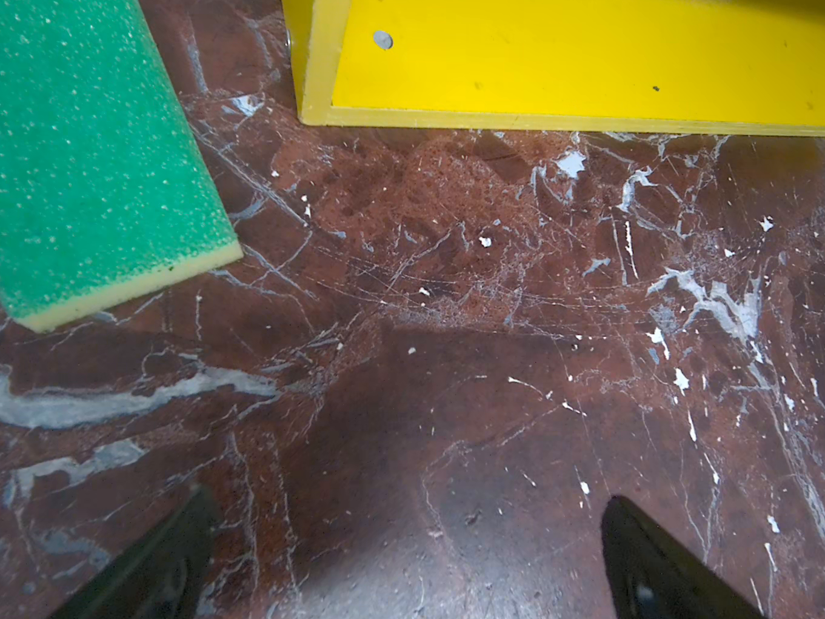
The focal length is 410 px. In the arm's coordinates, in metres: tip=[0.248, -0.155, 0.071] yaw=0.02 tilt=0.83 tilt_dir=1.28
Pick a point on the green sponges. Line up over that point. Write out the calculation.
Green sponges: pixel (65, 134)
Where the gripper would land: (345, 490)
Offset right in the image ≈ -0.103 m
Offset up in the image ≈ 0.108 m
Image right, in the arm's axes = (cos(yaw), sin(yaw)) = (cos(0.02), sin(0.02)) = (1.000, 0.020)
Image up, in the arm's axes = (-sin(yaw), cos(yaw)) = (-0.020, 1.000)
Move = offset right × image right + offset up × image up = -0.103 × (1.000, 0.020) + 0.108 × (-0.020, 1.000) = (-0.105, 0.106) m
Goal = tip + move = (0.248, -0.155) + (-0.105, 0.106) = (0.143, -0.049) m
Length of the move = √((-0.105)² + 0.106²) = 0.149 m
Lined up to begin with (within 0.02 m)? 0.149 ≥ 0.02, so no
